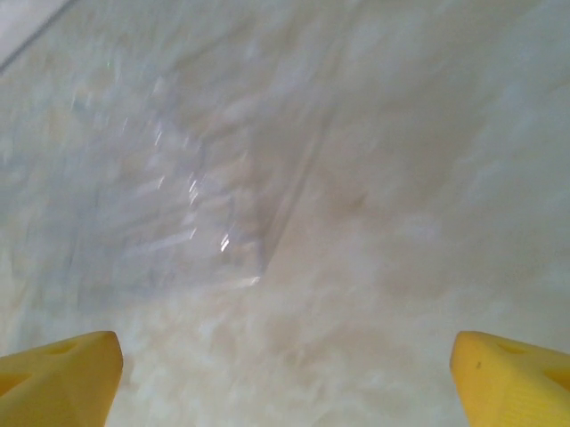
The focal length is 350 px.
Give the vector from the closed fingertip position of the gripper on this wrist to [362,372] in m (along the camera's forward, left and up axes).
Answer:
(0.077, -0.037, -0.040)

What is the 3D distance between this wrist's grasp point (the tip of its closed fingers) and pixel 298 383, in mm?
108

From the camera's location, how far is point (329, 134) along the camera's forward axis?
203 mm

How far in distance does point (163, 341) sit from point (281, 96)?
0.186 m

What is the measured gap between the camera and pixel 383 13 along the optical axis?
0.199m

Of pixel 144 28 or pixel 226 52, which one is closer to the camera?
pixel 226 52

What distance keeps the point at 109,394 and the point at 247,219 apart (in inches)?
5.69

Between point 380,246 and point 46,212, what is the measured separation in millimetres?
358

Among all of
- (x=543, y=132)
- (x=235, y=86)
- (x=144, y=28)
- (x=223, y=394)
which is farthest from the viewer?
(x=144, y=28)

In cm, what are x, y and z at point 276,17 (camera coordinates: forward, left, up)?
(24.2, 0.6, 13.9)

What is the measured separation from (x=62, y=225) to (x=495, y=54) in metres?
0.378

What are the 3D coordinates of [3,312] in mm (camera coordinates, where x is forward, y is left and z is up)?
(381, 310, -105)

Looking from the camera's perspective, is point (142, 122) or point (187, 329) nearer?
point (187, 329)

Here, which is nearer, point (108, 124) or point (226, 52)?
point (226, 52)

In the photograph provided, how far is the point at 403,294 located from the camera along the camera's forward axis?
0.548 ft

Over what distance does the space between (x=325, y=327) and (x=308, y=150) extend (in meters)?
0.101

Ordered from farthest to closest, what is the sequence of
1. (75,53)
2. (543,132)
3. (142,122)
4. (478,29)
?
(75,53), (142,122), (478,29), (543,132)

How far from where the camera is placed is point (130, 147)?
307 millimetres

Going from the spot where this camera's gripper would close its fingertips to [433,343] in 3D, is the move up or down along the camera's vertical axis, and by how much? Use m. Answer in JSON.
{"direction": "down", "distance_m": 0.021}

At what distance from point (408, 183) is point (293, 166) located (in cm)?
6.9

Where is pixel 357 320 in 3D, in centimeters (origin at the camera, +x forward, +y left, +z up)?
(17.6, -3.6, -5.2)

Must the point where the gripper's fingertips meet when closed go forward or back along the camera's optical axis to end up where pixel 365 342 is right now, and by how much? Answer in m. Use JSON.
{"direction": "forward", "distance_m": 0.079}

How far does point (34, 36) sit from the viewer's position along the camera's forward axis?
0.478m

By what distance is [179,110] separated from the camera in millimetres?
280

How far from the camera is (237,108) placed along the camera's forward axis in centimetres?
24.6

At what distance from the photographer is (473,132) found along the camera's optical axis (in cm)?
16.3

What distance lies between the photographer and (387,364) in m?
0.165
